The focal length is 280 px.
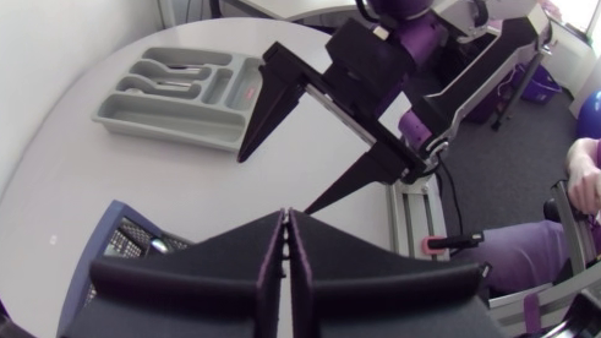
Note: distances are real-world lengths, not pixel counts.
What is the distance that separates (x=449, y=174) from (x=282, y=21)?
1199mm

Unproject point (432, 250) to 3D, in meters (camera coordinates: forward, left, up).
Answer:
(0.378, -0.201, -0.127)

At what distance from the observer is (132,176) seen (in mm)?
465

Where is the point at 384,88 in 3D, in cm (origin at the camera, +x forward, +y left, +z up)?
(16.0, -5.2, 4.8)

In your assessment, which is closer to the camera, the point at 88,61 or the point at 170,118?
the point at 170,118

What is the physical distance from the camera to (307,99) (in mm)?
611

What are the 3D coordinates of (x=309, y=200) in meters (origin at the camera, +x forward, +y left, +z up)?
(0.472, -0.015, -0.053)

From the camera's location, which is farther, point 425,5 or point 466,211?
point 466,211

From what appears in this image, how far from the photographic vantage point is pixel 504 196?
134.9 centimetres

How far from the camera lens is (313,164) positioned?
1.679 ft

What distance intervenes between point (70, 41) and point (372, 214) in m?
0.960

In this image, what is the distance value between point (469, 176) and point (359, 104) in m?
1.549

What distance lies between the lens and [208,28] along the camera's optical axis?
0.784 m

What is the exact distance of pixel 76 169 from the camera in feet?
1.500

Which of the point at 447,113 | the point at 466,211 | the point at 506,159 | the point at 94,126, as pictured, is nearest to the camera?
the point at 447,113

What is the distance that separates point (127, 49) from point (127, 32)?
0.263m

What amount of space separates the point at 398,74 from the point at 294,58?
93mm

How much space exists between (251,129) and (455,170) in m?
1.536

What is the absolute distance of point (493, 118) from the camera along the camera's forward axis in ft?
5.671

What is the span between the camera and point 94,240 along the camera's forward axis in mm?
186

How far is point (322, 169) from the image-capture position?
1.665 ft

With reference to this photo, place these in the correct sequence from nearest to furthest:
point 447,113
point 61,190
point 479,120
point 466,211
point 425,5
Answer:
point 425,5
point 447,113
point 61,190
point 466,211
point 479,120

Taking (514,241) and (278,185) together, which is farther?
(514,241)
